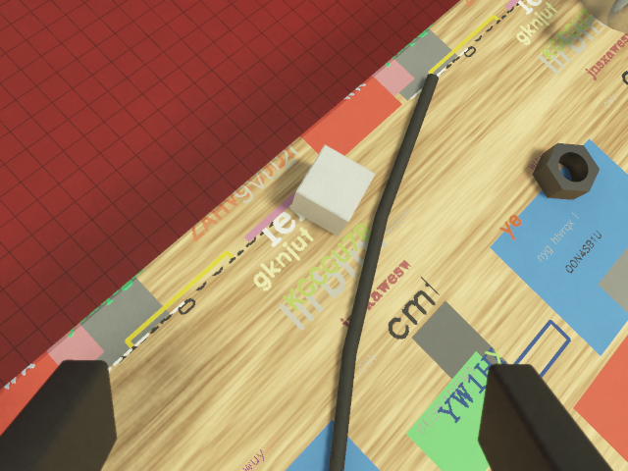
From where the picture was taken, the nut at column 574, row 165 is about 10.5 inches away.
The Euclidean distance from the cube at column 332, row 190 to the surface at column 561, row 22 measures 7.6 inches.
From the surface at column 490, row 118 to the nut at column 574, row 165 it is 2.0 inches.
The range from the camera to the surface at column 53, row 308 is 31.8 inches.
The surface at column 53, row 308 and the surface at column 260, row 368 sit about 27.9 inches from each other.
Checking the surface at column 525, row 170 against the cube at column 332, row 190, the one with less depth is the cube at column 332, row 190.
